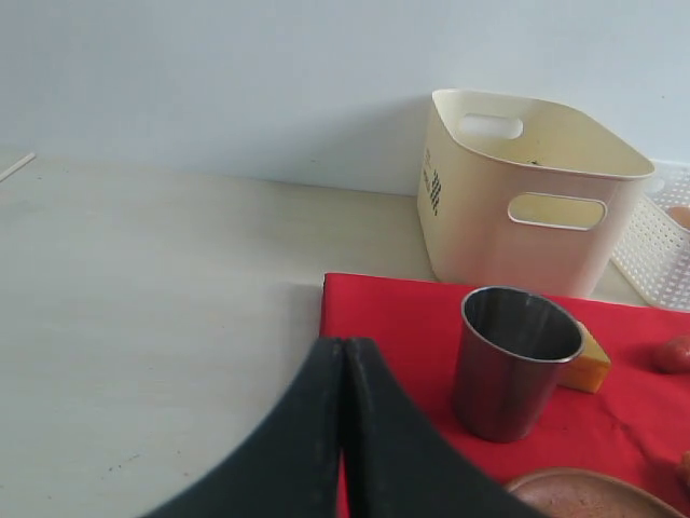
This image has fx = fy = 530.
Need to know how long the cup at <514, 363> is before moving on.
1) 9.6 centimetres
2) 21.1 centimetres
1
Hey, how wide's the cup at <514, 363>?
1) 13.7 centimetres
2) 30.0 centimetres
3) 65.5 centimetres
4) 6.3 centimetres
4
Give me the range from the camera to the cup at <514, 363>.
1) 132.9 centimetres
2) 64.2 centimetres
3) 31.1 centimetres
3
